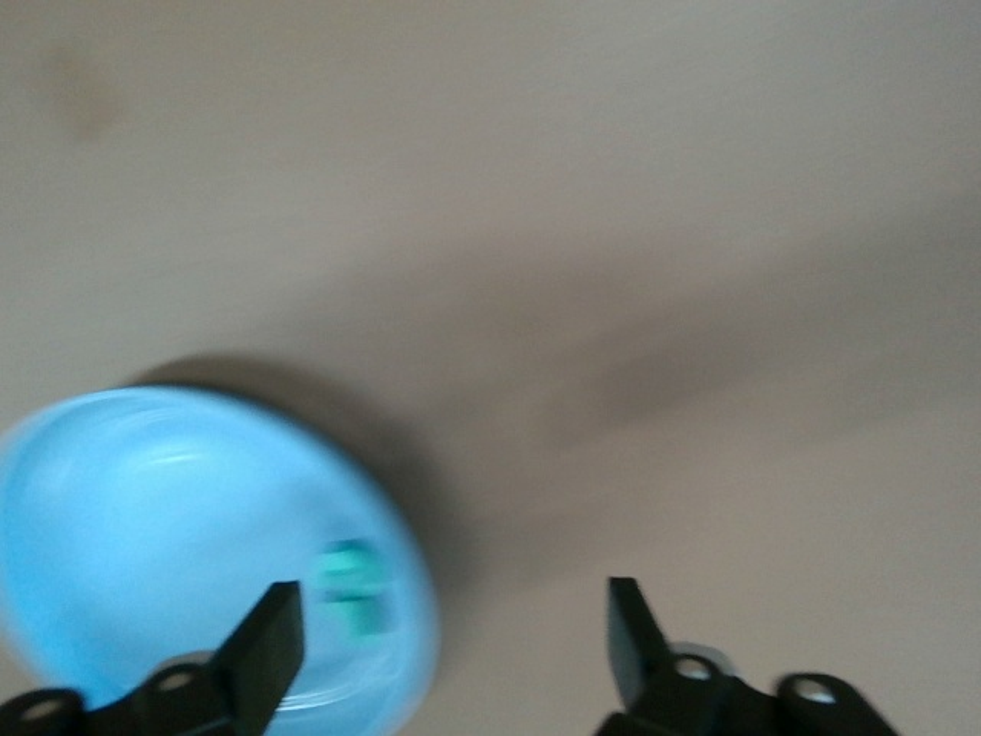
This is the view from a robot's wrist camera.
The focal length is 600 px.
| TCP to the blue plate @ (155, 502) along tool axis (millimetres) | 96 |
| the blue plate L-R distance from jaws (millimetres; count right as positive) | -140 |
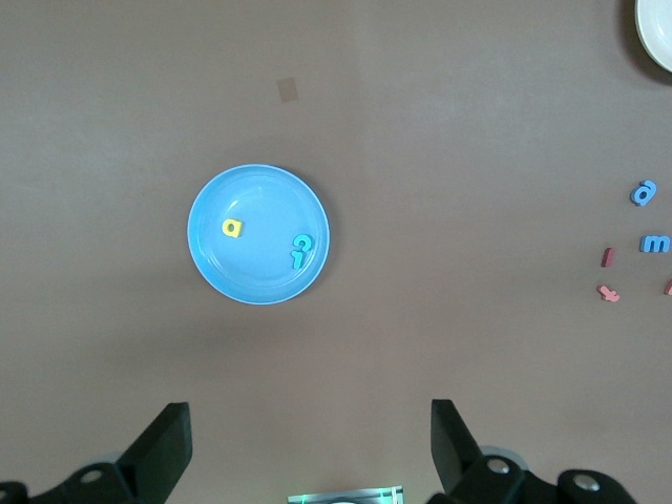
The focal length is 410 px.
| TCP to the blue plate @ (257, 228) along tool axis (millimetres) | 424 |
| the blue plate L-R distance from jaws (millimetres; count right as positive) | -107 |
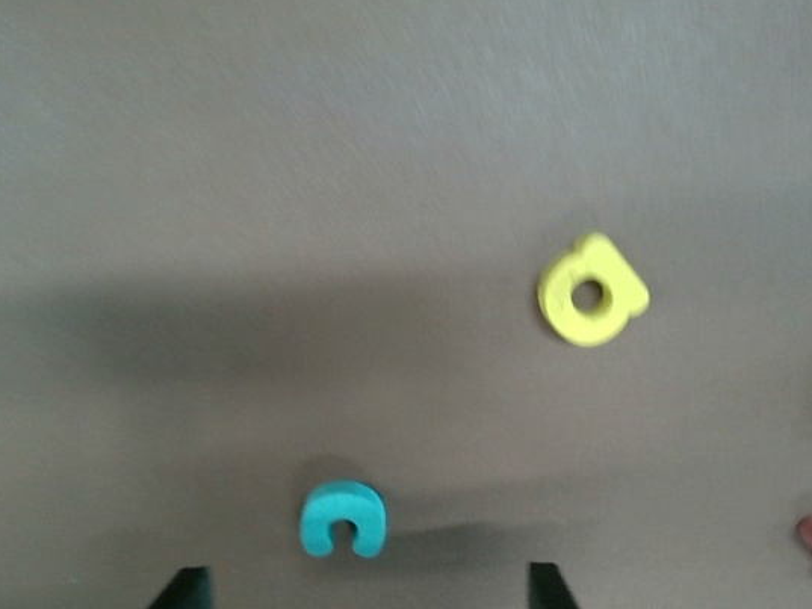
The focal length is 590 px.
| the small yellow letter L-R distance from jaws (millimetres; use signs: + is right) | 58 |
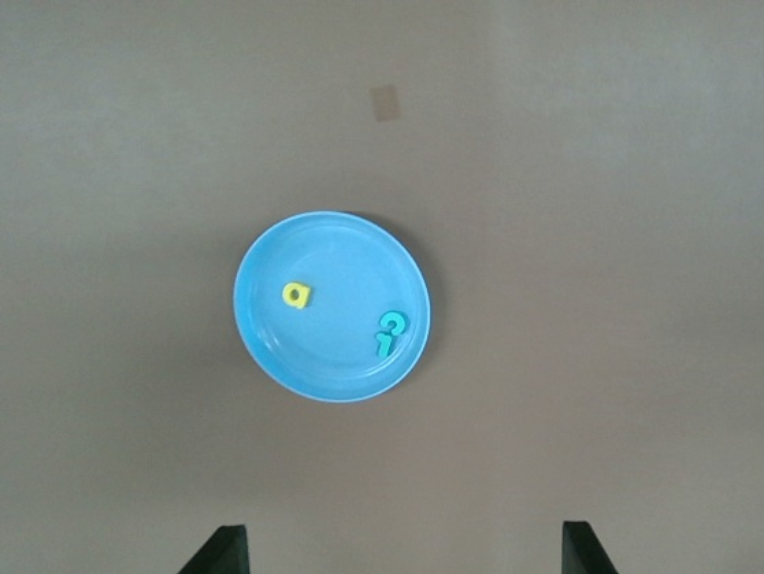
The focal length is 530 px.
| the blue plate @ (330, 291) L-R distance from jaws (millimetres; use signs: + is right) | -104 |
